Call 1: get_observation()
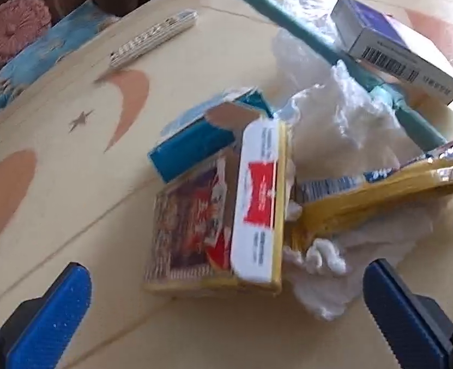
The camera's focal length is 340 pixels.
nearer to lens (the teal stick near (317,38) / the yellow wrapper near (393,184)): The yellow wrapper
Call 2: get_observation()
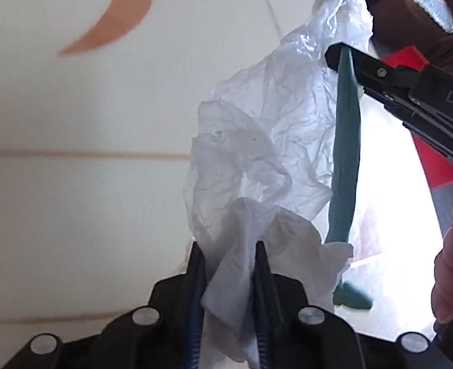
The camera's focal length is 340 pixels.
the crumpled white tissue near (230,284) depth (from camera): 98 mm
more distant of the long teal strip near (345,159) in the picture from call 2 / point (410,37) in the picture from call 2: Point (410,37) in the picture from call 2
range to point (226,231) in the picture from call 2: 109 mm
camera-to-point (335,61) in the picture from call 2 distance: 177 mm
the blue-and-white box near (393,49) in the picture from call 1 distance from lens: 164 mm
